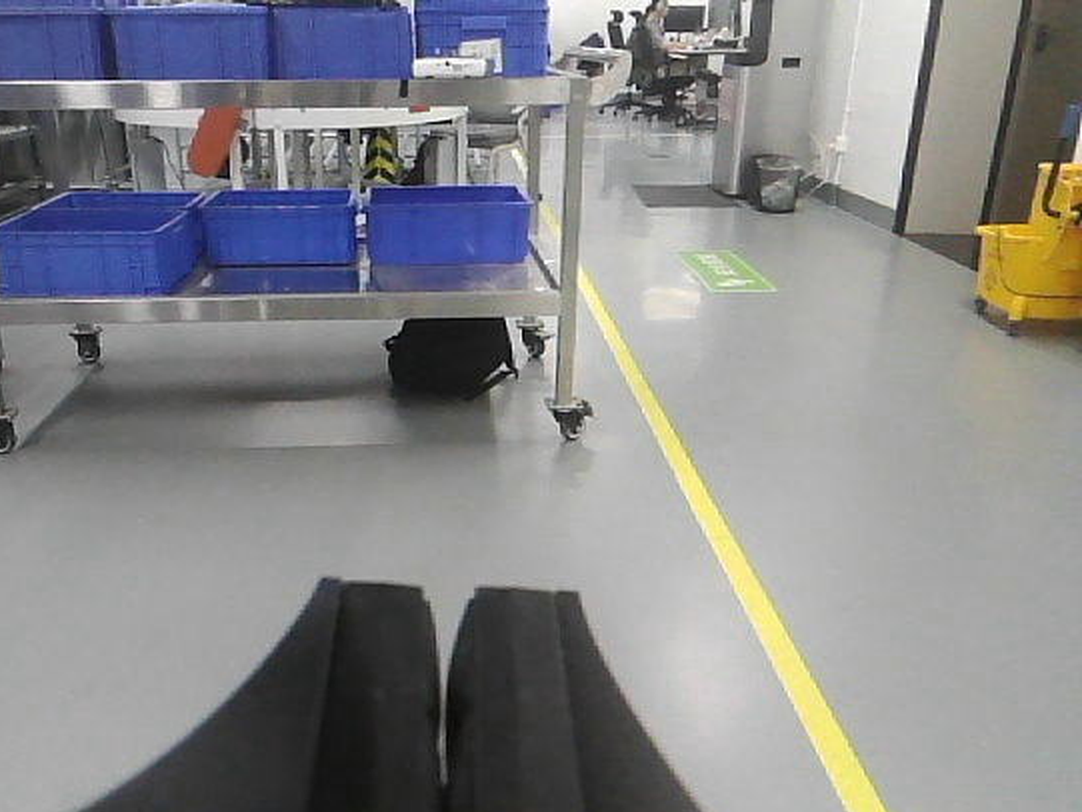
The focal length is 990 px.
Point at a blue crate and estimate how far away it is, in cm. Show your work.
Location: (417, 225)
Edge pixels: (369, 226), (529, 223)
Apparent size = √((529 − 369)² + (226 − 223)²) = 160 px
Real size ≈ 43.2 cm
Depth = focal length × real size ÷ apparent size = 990 × 43.2 ÷ 160 = 267.3 cm
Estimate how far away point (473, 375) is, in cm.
273.8
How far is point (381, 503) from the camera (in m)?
2.171
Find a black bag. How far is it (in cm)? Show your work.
Location: (445, 359)
Edge pixels: (389, 359), (513, 359)
Apparent size = 513 − 389 = 124 px
Real size ≈ 35.2 cm
Depth = focal length × real size ÷ apparent size = 990 × 35.2 ÷ 124 = 281.0 cm
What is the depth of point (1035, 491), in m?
2.192
